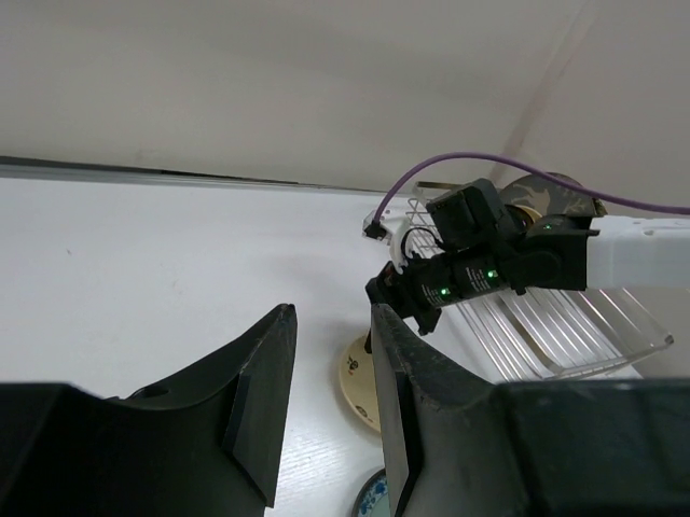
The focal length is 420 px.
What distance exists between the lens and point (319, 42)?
67.3cm

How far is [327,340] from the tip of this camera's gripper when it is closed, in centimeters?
42.2

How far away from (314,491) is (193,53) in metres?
0.60

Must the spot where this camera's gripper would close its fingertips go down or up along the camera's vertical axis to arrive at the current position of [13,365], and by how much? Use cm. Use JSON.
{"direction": "down", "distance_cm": 8.2}

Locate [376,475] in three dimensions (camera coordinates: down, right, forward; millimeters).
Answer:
(219, 30, 436)

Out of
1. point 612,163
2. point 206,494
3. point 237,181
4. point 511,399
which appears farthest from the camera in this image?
point 612,163

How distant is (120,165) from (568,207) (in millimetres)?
761

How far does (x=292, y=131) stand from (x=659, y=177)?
674 millimetres

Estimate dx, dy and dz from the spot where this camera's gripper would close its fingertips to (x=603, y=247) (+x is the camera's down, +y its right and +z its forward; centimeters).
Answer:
(-3.1, 22.9, 21.7)

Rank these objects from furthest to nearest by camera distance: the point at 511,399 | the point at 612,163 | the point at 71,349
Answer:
1. the point at 612,163
2. the point at 71,349
3. the point at 511,399

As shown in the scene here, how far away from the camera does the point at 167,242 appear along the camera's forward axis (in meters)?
0.59

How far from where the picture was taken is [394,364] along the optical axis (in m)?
0.09

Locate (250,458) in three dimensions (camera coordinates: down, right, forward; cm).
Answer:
(3.9, -2.0, 8.4)

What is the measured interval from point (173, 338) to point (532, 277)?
1.293 ft

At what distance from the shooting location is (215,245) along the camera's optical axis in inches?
24.50

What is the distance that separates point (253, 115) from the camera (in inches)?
28.23

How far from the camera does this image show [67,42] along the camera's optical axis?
548 mm

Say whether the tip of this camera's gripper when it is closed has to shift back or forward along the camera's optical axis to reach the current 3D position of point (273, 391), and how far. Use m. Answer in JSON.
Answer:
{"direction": "back", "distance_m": 0.040}

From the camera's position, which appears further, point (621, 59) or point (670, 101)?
point (621, 59)

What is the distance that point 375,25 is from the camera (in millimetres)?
688

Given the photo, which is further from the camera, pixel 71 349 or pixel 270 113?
pixel 270 113

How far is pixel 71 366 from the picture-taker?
0.42 m

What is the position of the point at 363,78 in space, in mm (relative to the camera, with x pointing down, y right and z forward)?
(-332, 28, 746)

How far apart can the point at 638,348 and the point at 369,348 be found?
574mm

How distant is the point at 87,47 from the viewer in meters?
0.56

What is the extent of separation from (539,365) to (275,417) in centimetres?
64.9

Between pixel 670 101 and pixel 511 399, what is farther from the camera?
pixel 670 101
